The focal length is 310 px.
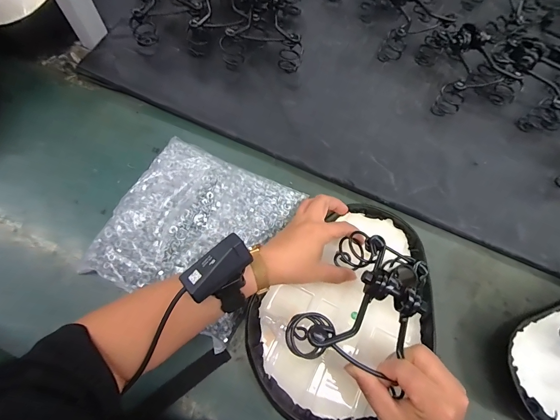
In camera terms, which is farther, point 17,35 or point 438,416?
point 17,35

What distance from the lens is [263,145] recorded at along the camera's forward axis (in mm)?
544

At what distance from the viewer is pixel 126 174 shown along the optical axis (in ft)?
1.74

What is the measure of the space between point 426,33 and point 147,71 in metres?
0.55

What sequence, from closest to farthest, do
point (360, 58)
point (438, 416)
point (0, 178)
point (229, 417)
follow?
point (438, 416) → point (229, 417) → point (0, 178) → point (360, 58)

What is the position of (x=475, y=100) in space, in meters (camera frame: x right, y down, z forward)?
(0.374, -0.210, 0.602)

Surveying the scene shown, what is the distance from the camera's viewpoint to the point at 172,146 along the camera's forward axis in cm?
53.2

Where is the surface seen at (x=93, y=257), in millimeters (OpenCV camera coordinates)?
(-272, 70, 461)

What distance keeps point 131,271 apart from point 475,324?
499mm

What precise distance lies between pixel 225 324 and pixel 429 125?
0.48 meters

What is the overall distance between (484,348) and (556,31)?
683 mm

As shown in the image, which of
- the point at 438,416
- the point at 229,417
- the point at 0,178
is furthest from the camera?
the point at 0,178

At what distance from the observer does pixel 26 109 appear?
0.57 m

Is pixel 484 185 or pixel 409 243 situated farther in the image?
pixel 484 185

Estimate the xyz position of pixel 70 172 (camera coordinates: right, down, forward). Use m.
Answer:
(-0.345, -0.061, 0.519)

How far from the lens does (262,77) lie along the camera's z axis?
595 millimetres

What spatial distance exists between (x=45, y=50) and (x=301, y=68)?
0.48 meters

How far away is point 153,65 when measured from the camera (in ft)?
1.95

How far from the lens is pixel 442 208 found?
1.649 feet

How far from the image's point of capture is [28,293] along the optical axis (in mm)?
459

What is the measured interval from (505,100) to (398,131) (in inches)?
8.75

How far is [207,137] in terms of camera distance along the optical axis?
563mm

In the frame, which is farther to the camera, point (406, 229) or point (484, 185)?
point (484, 185)
